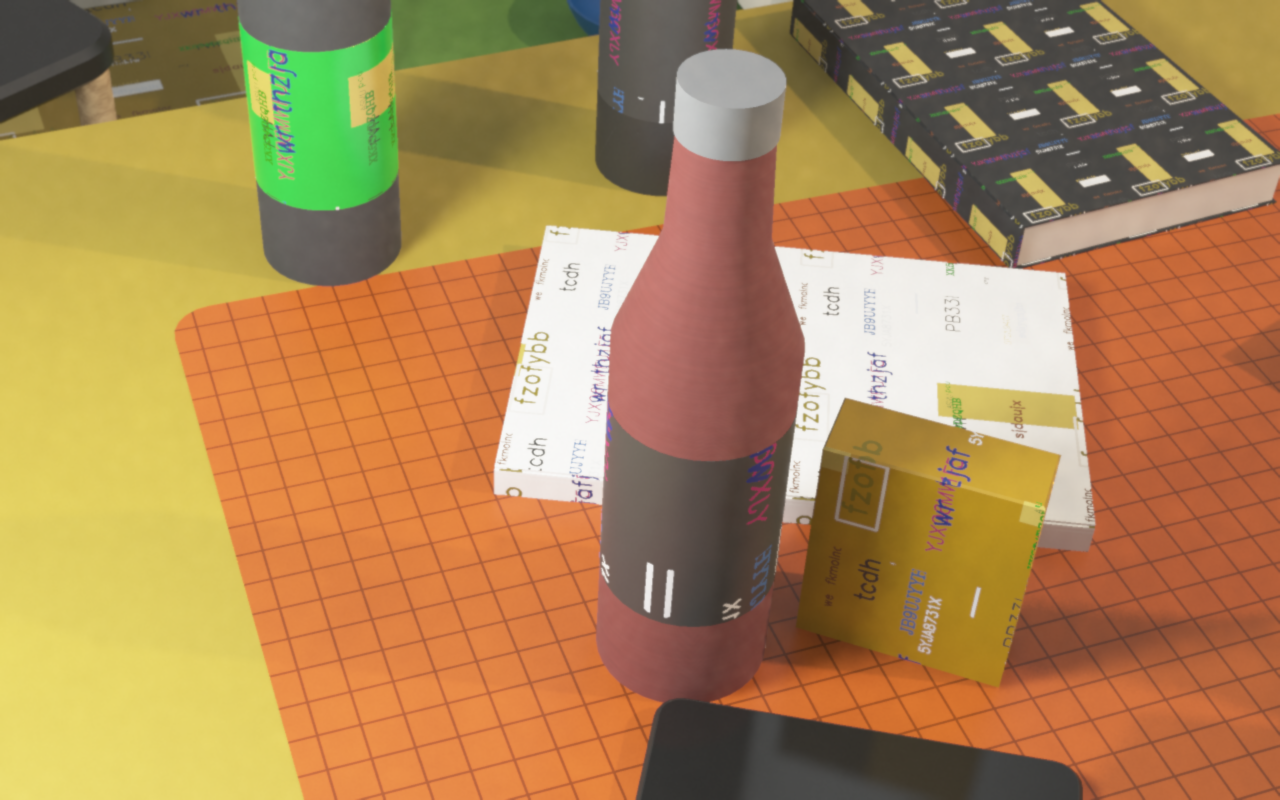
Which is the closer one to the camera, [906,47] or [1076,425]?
[1076,425]

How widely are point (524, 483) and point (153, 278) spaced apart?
8.11 inches

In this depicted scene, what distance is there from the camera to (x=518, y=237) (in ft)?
2.786

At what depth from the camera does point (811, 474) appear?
0.724m

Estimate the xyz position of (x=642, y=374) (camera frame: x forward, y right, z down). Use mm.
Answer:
(568, 1, -8)

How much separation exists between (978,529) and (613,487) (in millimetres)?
120

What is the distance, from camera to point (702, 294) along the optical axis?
551mm

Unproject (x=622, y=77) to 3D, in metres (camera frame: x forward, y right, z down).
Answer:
(0.843, -0.008, -0.142)

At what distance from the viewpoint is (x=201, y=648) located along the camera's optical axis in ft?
2.181

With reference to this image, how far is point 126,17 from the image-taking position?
236.2 cm

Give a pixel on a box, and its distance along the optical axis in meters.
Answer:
(923, 539), 0.635 meters

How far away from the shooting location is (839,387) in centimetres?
76.2

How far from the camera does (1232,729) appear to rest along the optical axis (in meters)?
0.658

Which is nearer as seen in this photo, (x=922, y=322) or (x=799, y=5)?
(x=922, y=322)

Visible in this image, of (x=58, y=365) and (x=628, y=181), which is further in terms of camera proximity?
(x=628, y=181)

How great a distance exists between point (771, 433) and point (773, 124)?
10.4 centimetres

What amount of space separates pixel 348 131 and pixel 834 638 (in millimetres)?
282

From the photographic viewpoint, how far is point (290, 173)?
2.558ft
